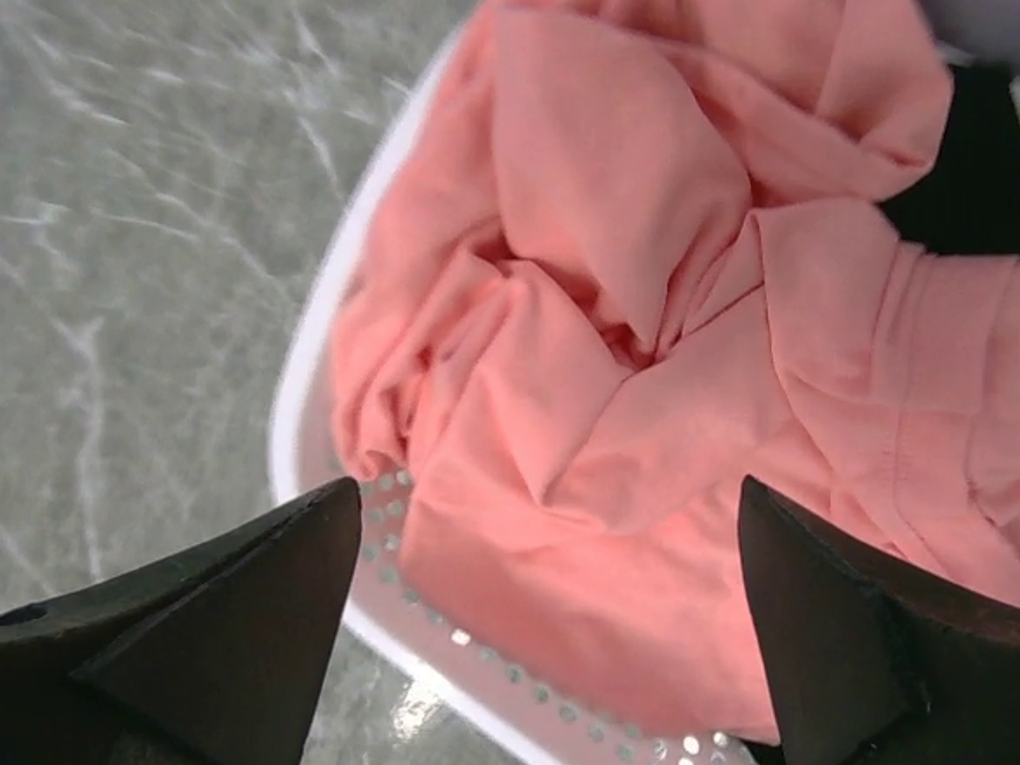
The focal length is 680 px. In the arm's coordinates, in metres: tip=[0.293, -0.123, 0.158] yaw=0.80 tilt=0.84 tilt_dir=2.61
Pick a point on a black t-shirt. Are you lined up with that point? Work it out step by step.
Black t-shirt: at (982, 157)
Where the gripper would land if lowered straight down: (609, 458)
Gap right in the image ~ 0.102 m
Gap up in the image ~ 0.085 m
Image right, in the arm's axes = (cos(yaw), sin(yaw)) = (cos(0.80), sin(0.80)) = (0.697, 0.717)
Image up, in the arm's axes = (-sin(yaw), cos(yaw)) = (-0.717, 0.697)
Move = gap right * image right + gap up * image up = 0.102 * (0.697, 0.717) + 0.085 * (-0.717, 0.697) = (0.010, 0.132) m
Goal = tip + move = (0.293, -0.123) + (0.010, 0.132) = (0.303, 0.009) m
Distance to move = sqrt(0.010**2 + 0.132**2) = 0.132 m
Lined up (within 0.02 m)? 0.132 >= 0.02, so no
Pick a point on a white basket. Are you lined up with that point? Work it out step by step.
White basket: at (523, 713)
Where the gripper would land if lowered straight down: (609, 458)
Gap right in the image ~ -0.029 m
Gap up in the image ~ -0.088 m
Image right, in the arm's axes = (cos(yaw), sin(yaw)) = (cos(0.80), sin(0.80)) = (0.697, 0.717)
Image up, in the arm's axes = (-sin(yaw), cos(yaw)) = (-0.717, 0.697)
Move = gap right * image right + gap up * image up = -0.029 * (0.697, 0.717) + (-0.088) * (-0.717, 0.697) = (0.043, -0.082) m
Goal = tip + move = (0.293, -0.123) + (0.043, -0.082) = (0.336, -0.205) m
Distance to move = sqrt(0.043**2 + (-0.082)**2) = 0.093 m
Lined up (within 0.02 m)? 0.093 >= 0.02, so no
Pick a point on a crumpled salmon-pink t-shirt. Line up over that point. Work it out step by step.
Crumpled salmon-pink t-shirt: at (661, 348)
Where the gripper would land if lowered straight down: (609, 458)
Gap right in the image ~ 0.016 m
Gap up in the image ~ 0.034 m
Image right, in the arm's axes = (cos(yaw), sin(yaw)) = (cos(0.80), sin(0.80)) = (0.697, 0.717)
Image up, in the arm's axes = (-sin(yaw), cos(yaw)) = (-0.717, 0.697)
Move = gap right * image right + gap up * image up = 0.016 * (0.697, 0.717) + 0.034 * (-0.717, 0.697) = (-0.013, 0.035) m
Goal = tip + move = (0.293, -0.123) + (-0.013, 0.035) = (0.280, -0.088) m
Distance to move = sqrt((-0.013)**2 + 0.035**2) = 0.037 m
Lined up before moving (within 0.02 m)? 0.037 >= 0.02, so no
